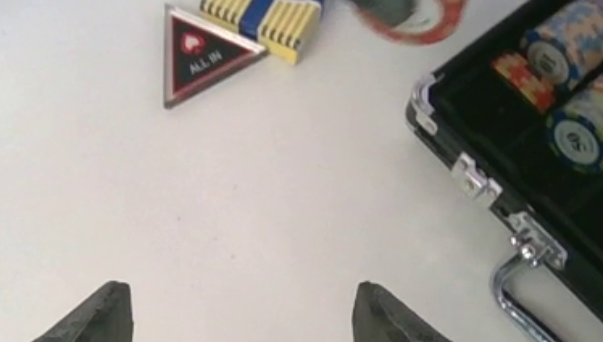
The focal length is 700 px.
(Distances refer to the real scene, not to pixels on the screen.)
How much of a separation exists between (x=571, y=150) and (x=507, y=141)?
0.120ft

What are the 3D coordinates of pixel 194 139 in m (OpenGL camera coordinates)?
(-0.063, 0.018, -0.403)

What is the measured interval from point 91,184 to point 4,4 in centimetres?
14.1

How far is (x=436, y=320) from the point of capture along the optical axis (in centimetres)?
36.9

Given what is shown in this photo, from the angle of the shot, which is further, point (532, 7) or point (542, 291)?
point (532, 7)

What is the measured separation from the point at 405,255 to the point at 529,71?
118mm

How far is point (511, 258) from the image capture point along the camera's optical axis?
1.247ft

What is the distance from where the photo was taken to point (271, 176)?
0.397 m

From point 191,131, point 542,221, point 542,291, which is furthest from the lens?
point 191,131

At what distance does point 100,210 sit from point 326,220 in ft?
0.414

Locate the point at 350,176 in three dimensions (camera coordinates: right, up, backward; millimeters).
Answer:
(27, -4, -399)

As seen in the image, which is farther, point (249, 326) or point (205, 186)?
point (205, 186)

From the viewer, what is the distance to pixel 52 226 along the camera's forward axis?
37.6 cm

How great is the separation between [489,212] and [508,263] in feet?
0.105

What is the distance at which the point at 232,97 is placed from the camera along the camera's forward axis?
1.364 feet

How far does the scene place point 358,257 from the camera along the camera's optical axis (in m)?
0.380

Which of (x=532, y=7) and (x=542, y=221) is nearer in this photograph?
(x=542, y=221)

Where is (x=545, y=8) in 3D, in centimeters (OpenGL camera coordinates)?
(13.9, 9.2, -41.4)

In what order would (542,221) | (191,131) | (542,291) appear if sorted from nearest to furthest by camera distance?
(542,221), (542,291), (191,131)

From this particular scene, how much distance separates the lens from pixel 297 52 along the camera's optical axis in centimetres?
41.6

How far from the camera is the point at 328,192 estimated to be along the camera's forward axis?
1.295ft

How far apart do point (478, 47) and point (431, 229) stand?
4.07 inches

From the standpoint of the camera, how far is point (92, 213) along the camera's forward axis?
0.381 m
